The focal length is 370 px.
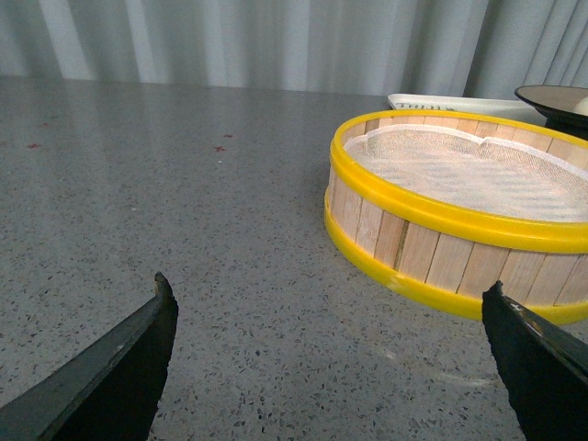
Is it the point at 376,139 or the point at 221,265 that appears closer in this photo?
the point at 221,265

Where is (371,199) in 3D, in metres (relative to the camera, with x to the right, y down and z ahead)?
(0.047, -0.016, 0.220)

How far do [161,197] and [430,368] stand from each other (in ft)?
0.820

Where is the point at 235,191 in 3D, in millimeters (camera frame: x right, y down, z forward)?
(-54, -32, 338)

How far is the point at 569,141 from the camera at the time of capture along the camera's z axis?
0.310m

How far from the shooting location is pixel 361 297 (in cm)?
22.6

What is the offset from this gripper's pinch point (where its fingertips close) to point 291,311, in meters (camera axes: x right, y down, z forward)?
(-0.010, 0.028, 0.110)

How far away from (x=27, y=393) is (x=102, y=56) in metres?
0.801

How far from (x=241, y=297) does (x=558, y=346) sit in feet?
0.557

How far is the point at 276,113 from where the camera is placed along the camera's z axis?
579mm

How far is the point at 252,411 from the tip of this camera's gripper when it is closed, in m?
0.088

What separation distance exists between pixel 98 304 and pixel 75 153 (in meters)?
0.258

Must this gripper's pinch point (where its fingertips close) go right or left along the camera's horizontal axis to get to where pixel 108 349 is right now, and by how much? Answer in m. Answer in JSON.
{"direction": "left", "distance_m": 0.046}

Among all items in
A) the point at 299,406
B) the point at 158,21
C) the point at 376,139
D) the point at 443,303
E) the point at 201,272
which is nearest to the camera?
the point at 299,406

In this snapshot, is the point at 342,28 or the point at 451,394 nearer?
the point at 451,394

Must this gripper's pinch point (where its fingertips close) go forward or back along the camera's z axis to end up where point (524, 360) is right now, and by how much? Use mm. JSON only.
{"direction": "back", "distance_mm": 19}

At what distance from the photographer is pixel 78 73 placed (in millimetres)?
709

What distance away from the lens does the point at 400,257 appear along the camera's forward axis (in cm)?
21.9

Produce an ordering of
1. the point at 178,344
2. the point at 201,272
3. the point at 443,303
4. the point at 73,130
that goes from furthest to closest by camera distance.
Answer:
1. the point at 73,130
2. the point at 201,272
3. the point at 443,303
4. the point at 178,344

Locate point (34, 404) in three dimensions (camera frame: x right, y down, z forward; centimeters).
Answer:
(-4.3, 3.0, 6.1)

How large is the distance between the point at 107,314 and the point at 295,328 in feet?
0.345

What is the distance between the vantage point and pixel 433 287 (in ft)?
0.701

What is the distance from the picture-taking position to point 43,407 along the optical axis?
6.0 centimetres

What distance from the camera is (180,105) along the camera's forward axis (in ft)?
1.955

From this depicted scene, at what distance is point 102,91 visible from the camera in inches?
25.81

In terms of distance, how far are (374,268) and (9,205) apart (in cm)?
29.6

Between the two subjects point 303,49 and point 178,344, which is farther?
point 303,49
